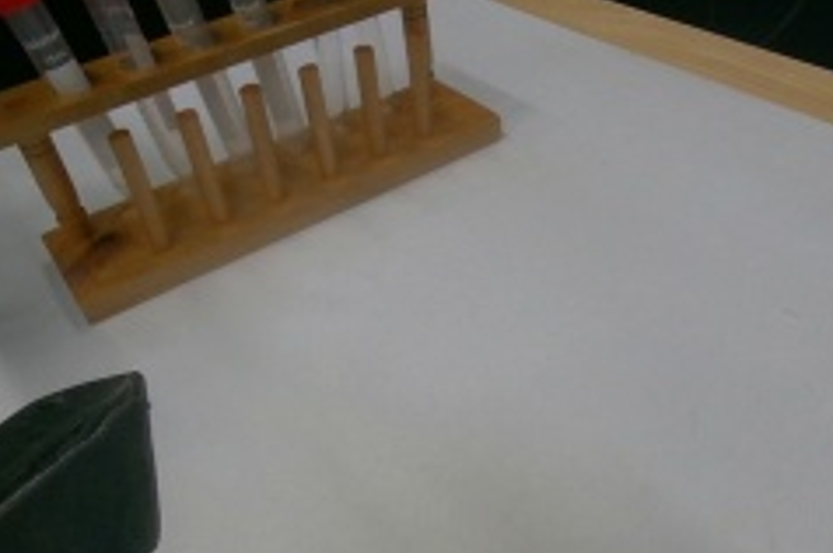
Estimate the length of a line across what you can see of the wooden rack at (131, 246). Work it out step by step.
Actual size ≈ 20.1 cm
Edges: (49, 206), (430, 79)
Apparent size = √((430 − 49)² + (206 − 79)²) = 402 px
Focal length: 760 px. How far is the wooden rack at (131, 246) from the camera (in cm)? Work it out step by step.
Distance from the camera = focal length × actual size / apparent size = 760 × 20.1 / 402 = 38.0 cm
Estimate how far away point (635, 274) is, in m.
0.339
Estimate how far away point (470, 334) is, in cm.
32.0
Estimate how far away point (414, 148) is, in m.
0.405
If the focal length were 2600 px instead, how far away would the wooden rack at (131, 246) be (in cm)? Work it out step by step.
Distance from the camera = focal length × actual size / apparent size = 2600 × 20.1 / 402 = 130.0 cm
